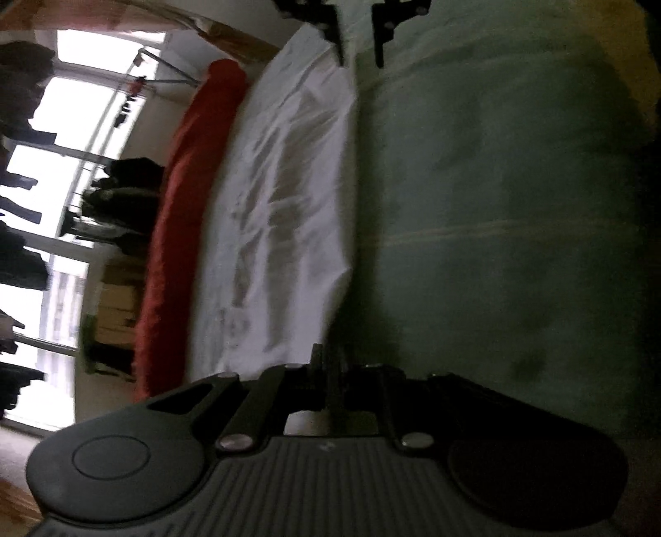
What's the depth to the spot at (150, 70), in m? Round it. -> Somewhere near 1.64 metres.
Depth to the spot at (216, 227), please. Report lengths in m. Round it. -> Depth: 0.55 metres.
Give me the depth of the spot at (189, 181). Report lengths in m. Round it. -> The depth is 0.67 metres.
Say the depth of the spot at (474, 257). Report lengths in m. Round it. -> I'd say 0.13 metres.
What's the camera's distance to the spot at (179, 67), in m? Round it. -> Roughly 1.61 metres.
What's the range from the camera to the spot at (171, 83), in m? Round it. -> The spot at (171, 83) sits about 1.73 metres away.
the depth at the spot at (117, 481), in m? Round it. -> 0.04 metres, roughly.
